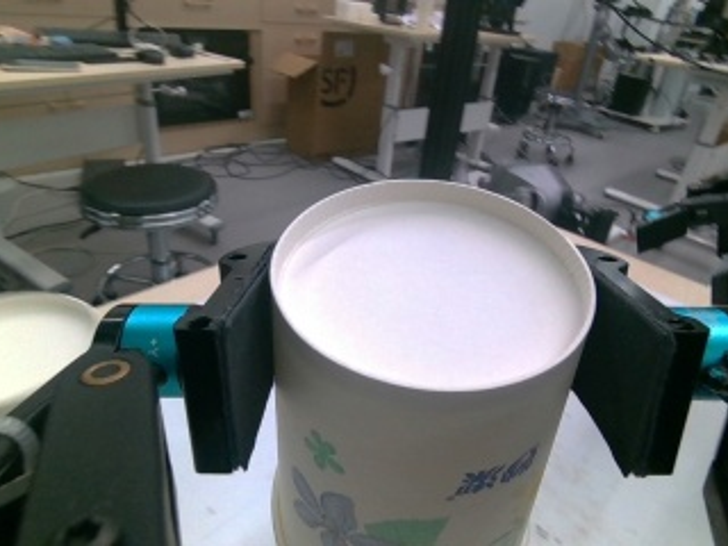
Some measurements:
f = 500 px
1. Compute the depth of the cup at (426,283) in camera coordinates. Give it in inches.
Somewhere near 3.4 inches.
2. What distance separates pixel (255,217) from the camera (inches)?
I'd say 82.2 inches.
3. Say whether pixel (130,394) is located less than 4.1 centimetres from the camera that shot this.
no
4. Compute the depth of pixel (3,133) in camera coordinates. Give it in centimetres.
Estimated at 152.7 centimetres.
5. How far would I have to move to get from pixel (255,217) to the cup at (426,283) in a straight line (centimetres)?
I get 206.6 centimetres.
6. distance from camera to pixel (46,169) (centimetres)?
Close to 223.6 centimetres.
